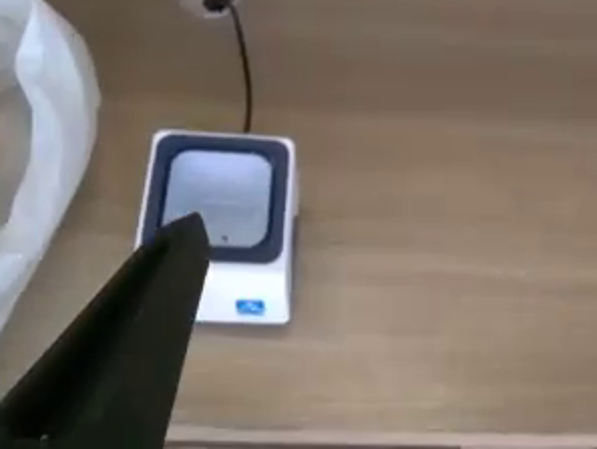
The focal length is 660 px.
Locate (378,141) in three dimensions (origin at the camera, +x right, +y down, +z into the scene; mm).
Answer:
(70, -69, 549)

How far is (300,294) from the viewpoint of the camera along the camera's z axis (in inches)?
18.68

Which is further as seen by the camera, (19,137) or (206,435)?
(19,137)

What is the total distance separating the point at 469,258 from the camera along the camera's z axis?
49.0 centimetres

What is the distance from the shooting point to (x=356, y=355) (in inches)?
17.73

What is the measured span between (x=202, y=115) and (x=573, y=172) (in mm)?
317

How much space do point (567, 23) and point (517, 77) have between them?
101 mm

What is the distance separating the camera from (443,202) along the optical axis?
0.517 metres

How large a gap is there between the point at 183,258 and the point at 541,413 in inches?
15.07

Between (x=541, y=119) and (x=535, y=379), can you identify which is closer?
(x=535, y=379)

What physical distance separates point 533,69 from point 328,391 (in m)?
0.365

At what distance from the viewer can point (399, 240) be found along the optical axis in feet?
1.634

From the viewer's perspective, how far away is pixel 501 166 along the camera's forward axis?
0.537 m

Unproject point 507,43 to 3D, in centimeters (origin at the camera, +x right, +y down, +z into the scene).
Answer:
(20.2, -17.5, 61.3)

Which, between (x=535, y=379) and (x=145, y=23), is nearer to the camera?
(x=535, y=379)

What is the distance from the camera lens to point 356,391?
0.437 metres

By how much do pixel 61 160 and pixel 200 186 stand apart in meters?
0.085

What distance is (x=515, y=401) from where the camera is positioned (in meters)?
0.431

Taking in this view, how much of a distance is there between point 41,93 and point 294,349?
23.4 cm

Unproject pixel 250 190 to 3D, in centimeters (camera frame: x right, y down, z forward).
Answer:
(-2.9, -2.2, 44.8)

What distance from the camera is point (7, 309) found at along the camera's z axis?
1.440 feet
